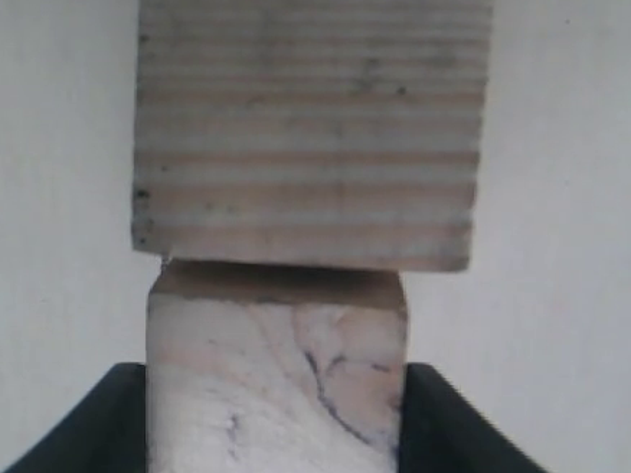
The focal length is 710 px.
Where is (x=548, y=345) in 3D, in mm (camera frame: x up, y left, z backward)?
(-23, -50, -158)

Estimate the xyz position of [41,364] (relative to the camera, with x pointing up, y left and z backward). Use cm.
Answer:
(-2.7, 5.9, -14.9)

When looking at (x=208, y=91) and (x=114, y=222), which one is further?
(x=114, y=222)

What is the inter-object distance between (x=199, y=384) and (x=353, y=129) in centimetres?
3.8

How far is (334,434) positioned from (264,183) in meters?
0.035

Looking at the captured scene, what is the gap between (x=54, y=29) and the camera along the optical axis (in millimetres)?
140

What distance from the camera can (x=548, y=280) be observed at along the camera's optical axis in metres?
0.156

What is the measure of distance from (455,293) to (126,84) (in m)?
0.082

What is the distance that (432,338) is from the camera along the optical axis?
15.6cm

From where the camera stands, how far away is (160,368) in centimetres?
9.2

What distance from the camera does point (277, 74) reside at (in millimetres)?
82

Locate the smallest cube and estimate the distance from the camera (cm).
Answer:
(275, 420), 9.3 cm

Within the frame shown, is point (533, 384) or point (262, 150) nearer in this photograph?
point (262, 150)

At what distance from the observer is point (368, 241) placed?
0.085 m

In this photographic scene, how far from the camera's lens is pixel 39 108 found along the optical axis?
142 millimetres

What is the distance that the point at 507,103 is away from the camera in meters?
0.149

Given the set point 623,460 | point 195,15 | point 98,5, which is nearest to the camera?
point 195,15
